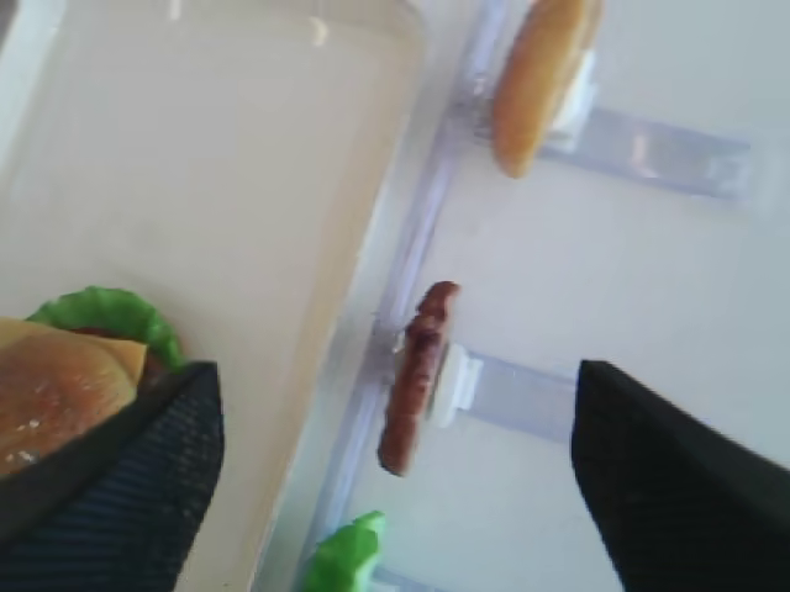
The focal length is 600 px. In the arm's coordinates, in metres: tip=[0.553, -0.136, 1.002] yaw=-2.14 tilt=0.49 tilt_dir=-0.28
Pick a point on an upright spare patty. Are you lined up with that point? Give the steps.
Upright spare patty: pixel (414, 376)
Spot straight below the gripper: (441, 366)
Offset right in the image: about -0.010 m
Offset up in the image: about -0.004 m
Image right, in the arm's axes = (cos(yaw), sin(yaw)) = (cos(-2.14), sin(-2.14)) = (-0.539, -0.842)
Image up, in the arm's axes = (-sin(yaw), cos(yaw)) = (0.842, -0.539)
Move = offset right * image right + offset up * image up = -0.010 * (-0.539, -0.842) + (-0.004) * (0.842, -0.539) = (0.002, 0.011) m
Goal = tip + move = (0.553, -0.136) + (0.002, 0.011) = (0.555, -0.125) m
Distance to move = sqrt(0.002^2 + 0.011^2) = 0.011 m
Lined up (within 0.02 m)? 0.011 < 0.02, so yes
